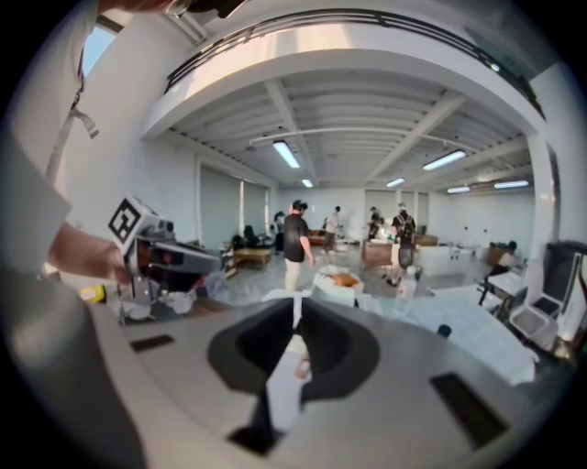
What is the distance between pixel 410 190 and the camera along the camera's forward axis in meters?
4.815

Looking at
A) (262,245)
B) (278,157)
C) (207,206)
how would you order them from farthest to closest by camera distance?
(262,245)
(278,157)
(207,206)

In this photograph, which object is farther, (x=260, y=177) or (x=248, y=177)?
(x=260, y=177)

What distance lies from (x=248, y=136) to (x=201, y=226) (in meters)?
2.025

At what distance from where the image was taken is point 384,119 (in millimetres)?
1532

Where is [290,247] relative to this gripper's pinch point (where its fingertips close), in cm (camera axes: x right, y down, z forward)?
(-9.7, 19.2, 178.3)

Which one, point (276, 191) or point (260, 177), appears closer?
point (260, 177)

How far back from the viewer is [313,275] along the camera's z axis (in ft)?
10.417

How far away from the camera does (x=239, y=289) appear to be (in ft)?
8.366

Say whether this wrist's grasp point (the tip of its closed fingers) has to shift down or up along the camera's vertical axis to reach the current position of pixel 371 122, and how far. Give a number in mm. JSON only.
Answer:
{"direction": "up", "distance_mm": 1748}

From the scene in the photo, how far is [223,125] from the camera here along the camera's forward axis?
5.667ft

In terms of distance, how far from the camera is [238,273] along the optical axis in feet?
10.682

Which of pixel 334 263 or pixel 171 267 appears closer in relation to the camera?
pixel 171 267

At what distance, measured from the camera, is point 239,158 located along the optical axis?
3190 millimetres

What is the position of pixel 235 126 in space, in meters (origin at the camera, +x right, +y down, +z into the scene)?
(-1.030, -1.703, 1.839)

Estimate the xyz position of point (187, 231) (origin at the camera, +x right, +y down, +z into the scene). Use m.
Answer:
(-2.095, 0.022, 2.210)

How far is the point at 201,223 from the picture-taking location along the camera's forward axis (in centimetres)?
266.4

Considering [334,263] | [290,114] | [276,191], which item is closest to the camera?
[290,114]

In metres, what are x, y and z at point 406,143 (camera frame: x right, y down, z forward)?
(1.934, -1.545, 1.822)

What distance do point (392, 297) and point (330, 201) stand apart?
413.4 cm

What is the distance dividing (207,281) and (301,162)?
3.711 m

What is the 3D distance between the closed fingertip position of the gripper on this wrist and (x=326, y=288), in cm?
47.9

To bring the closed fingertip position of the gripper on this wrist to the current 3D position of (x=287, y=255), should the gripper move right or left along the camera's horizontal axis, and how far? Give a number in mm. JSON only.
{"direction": "left", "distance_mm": 139}

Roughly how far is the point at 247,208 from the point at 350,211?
12.978ft

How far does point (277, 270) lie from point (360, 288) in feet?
6.963

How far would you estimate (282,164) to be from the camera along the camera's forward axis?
150.04 inches

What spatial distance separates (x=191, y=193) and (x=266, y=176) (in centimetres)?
323.3
